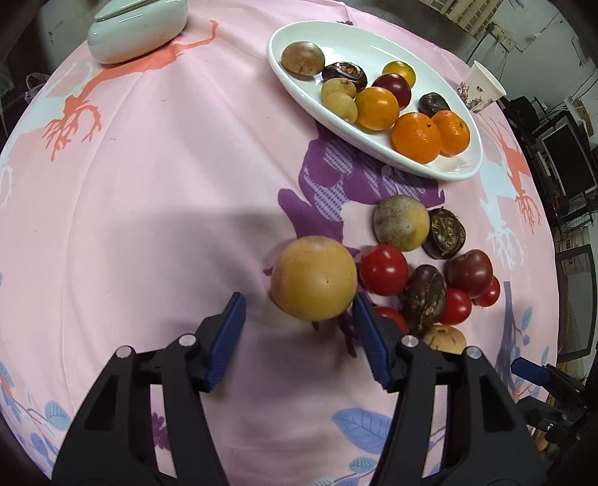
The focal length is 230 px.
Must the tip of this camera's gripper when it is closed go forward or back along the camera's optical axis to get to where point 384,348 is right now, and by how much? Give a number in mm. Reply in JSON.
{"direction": "back", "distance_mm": 57}

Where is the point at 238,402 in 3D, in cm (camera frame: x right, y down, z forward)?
(-3.5, 9.5, 10.4)

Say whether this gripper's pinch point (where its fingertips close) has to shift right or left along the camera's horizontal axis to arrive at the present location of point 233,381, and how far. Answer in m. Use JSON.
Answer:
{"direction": "left", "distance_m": 0.037}

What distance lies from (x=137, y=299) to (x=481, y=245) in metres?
0.293

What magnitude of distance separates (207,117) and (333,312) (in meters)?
0.159

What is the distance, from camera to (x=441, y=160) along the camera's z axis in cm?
19.0

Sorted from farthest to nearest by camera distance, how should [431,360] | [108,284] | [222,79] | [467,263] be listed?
1. [222,79]
2. [467,263]
3. [108,284]
4. [431,360]

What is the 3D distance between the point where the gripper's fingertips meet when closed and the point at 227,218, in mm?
63

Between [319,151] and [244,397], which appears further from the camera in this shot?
[319,151]

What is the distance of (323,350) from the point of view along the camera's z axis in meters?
0.124

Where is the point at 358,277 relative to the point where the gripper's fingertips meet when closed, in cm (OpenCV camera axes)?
(3.7, -1.1, 0.7)

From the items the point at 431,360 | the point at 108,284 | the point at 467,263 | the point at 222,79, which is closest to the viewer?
the point at 431,360

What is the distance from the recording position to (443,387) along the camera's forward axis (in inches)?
5.23

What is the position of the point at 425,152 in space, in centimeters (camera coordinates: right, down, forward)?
(10.0, -6.8, 15.3)

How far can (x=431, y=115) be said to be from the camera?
19.6 cm

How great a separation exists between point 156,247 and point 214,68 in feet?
0.577

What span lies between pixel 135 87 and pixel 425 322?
1.001 ft

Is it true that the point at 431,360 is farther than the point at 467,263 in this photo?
No

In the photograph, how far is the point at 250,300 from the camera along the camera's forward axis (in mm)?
124

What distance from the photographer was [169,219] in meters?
0.123

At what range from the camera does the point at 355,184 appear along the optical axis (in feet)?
0.532

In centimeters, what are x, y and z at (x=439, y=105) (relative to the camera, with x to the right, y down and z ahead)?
(15.7, -14.8, 19.0)

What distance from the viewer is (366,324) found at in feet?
0.307

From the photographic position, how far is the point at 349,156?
16.8cm

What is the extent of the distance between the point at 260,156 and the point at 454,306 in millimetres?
169

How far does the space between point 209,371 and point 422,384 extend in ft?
0.224
